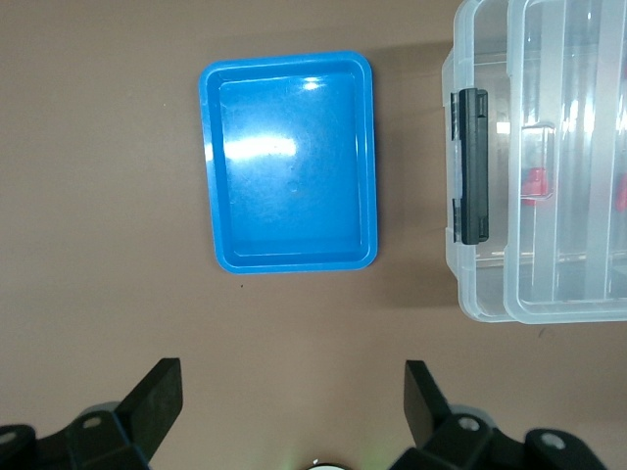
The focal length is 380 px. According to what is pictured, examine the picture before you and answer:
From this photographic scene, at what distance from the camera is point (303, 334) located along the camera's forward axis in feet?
2.19

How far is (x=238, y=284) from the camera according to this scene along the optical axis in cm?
65.7

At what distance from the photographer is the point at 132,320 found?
2.230 ft

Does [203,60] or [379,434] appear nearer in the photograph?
[203,60]

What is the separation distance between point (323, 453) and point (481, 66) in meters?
0.72

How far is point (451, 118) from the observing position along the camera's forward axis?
450 mm

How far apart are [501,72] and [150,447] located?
640mm

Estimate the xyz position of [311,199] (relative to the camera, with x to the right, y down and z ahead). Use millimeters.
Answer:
(-9, -65, 624)

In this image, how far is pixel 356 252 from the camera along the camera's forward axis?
2.054 ft

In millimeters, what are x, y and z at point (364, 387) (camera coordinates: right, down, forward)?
(87, 265, 678)

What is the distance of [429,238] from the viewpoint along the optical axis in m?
0.62

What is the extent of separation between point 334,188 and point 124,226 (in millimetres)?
365

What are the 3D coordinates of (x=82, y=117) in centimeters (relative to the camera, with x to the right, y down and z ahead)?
(-38.6, -20.0, 62.1)

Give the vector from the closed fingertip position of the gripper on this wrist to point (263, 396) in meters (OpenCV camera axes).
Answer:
(-0.088, 0.225, 0.528)

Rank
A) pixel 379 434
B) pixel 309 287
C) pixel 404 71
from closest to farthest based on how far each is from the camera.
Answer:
pixel 404 71, pixel 309 287, pixel 379 434

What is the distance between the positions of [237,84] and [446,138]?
34.0 cm

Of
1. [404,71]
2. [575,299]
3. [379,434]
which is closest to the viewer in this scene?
[575,299]

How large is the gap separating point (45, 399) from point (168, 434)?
0.804 ft

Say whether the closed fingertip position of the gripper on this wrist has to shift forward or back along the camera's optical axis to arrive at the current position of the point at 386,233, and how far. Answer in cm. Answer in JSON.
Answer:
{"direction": "forward", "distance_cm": 46.3}

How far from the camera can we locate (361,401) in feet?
2.24

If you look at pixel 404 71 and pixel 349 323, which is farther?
pixel 349 323

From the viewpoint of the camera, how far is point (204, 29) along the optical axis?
58.7 centimetres

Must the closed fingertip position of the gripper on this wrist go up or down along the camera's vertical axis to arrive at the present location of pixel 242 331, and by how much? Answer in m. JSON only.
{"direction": "down", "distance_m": 0.101}

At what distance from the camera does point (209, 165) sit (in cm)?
60.2

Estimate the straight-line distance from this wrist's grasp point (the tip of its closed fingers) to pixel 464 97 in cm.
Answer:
38.5

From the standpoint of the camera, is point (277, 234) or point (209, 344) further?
point (209, 344)

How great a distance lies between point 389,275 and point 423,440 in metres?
0.52
